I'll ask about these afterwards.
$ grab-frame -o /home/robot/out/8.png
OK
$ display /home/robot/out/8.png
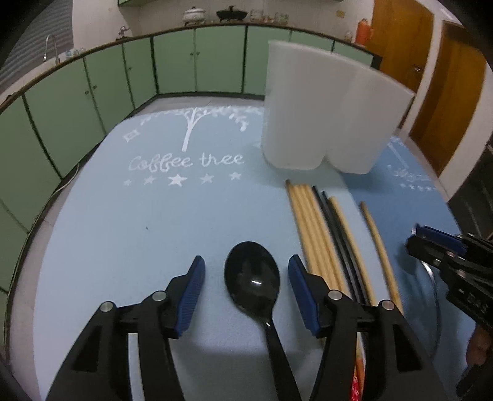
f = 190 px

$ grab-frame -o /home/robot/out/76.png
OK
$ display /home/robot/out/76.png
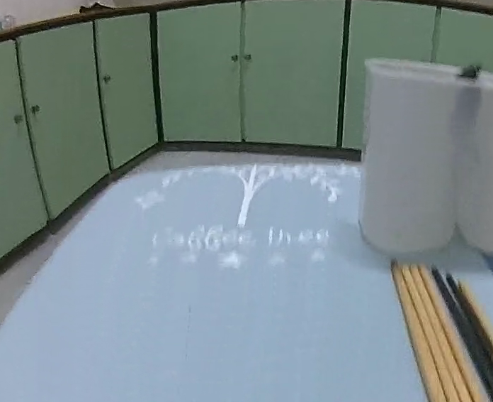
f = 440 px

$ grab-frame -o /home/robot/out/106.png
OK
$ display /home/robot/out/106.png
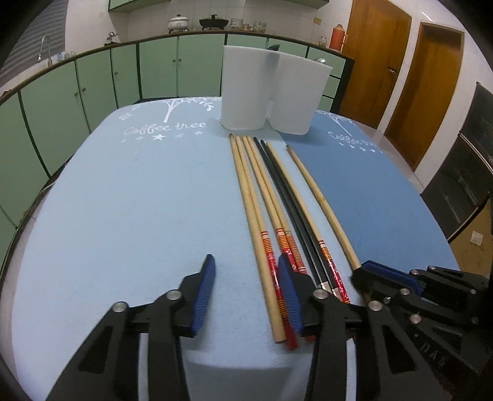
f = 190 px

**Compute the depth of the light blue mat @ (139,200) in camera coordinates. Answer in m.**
around 0.153 m

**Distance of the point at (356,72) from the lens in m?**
around 1.565 m

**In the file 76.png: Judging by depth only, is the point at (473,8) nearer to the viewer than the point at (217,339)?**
no

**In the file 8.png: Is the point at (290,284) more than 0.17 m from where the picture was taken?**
no

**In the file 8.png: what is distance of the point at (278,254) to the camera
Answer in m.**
around 0.133 m

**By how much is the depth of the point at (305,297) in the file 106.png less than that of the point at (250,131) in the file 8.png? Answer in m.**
0.152 m

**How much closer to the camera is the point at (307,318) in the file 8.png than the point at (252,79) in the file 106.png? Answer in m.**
0.120 m

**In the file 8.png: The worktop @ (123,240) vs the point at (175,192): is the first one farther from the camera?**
no

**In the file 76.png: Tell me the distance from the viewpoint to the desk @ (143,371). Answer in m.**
around 0.202 m

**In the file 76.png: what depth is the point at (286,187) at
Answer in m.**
around 0.384 m

